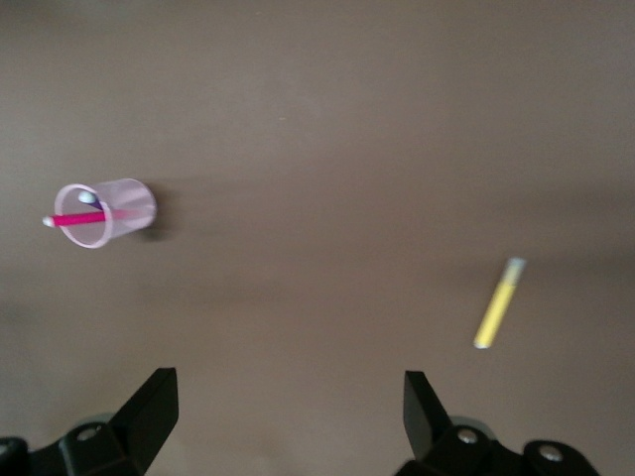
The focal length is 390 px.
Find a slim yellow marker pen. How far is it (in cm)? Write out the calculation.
Location: (506, 288)
Edges: (480, 348), (518, 258)
Span in pixels = sqrt((518 - 480)**2 + (348 - 258)**2) = 98 px
True span ~ 13.4 cm
Distance from the camera = focal length * true span / span in pixels = 390 * 13.4 / 98 = 53.3 cm
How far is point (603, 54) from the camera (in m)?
0.407
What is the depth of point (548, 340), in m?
0.502
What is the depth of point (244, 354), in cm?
64.4
